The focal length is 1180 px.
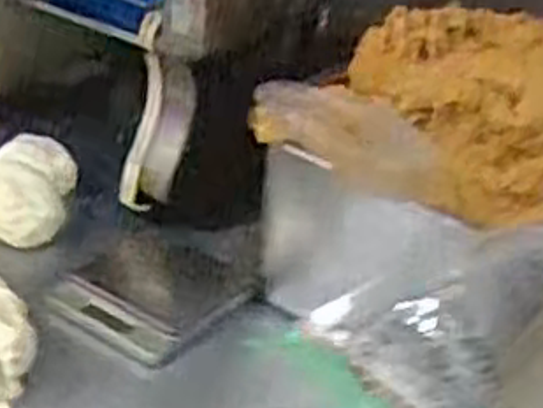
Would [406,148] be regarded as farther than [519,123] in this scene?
No

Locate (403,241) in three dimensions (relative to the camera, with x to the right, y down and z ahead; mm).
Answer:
(94, 27, 856)

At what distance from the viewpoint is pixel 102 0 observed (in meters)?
1.004

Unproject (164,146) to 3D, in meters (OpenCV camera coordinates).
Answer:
(-0.088, -0.047, 0.971)

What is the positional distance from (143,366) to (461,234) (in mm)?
238

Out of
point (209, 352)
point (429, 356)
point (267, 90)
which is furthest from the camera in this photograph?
point (209, 352)

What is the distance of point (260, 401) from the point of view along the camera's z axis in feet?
2.636

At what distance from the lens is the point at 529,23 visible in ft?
3.172

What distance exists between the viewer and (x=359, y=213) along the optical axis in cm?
86.5

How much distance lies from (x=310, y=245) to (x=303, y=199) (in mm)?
50

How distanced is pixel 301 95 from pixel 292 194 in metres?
0.163

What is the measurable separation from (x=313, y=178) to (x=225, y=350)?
140 mm

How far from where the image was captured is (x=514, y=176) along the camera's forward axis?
86.8 centimetres

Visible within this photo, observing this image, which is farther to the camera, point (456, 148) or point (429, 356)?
point (456, 148)

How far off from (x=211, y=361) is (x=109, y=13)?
1.107 ft

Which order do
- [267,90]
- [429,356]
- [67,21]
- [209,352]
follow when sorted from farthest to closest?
[67,21] → [209,352] → [267,90] → [429,356]

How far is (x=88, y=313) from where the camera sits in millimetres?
846

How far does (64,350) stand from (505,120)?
14.12 inches

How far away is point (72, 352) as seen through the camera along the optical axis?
84.4 cm

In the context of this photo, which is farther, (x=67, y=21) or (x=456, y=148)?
(x=67, y=21)

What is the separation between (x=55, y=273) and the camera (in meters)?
0.885

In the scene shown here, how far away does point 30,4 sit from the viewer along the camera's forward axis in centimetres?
108.9

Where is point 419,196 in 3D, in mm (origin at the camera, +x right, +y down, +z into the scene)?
(99, -6, 808)
